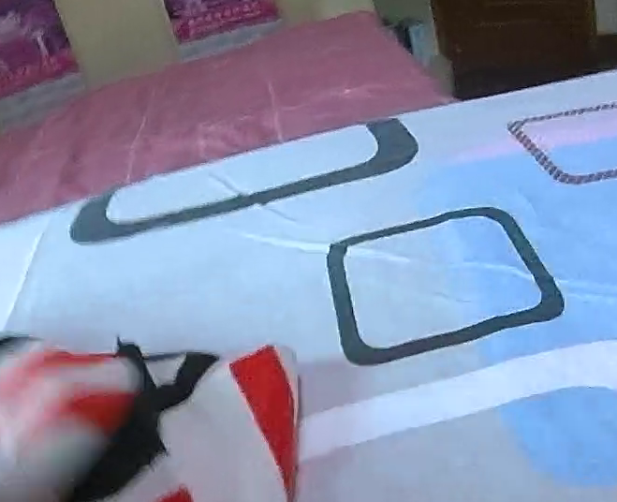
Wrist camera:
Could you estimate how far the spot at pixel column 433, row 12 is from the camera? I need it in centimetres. 288.1
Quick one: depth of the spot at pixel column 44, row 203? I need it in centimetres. 117.9
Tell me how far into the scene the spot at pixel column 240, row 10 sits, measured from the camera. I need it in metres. 2.364
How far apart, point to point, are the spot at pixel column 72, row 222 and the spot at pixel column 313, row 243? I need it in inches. 8.2
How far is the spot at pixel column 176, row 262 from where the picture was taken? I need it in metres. 0.407
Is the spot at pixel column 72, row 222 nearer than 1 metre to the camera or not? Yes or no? yes
